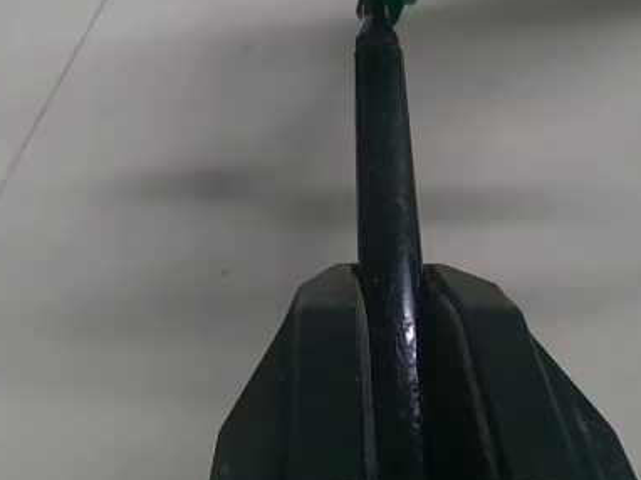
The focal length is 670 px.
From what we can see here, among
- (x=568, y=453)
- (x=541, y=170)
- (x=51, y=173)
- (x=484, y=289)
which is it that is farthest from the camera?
(x=51, y=173)

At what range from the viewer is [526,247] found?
0.617ft

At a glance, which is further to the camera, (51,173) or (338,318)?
(51,173)

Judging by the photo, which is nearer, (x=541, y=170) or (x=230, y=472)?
(x=230, y=472)

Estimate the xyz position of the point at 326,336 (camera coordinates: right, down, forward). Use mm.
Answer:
(1, 10, 72)

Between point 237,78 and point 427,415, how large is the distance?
0.21 metres

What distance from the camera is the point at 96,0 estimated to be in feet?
1.10

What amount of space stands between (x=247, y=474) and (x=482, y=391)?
0.080ft

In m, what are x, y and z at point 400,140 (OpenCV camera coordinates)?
(0.013, -0.016, 0.106)

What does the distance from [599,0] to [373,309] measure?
0.676 ft

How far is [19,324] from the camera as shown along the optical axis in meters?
0.22

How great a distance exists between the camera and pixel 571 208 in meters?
0.19

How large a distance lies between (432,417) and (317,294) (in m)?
0.02

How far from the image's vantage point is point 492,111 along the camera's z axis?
222 millimetres

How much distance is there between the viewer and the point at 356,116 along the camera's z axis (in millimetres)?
112

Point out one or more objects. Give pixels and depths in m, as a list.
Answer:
- thin dark marker [386,192]: 0.100 m

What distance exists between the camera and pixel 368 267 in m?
0.09

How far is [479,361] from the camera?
0.07 m
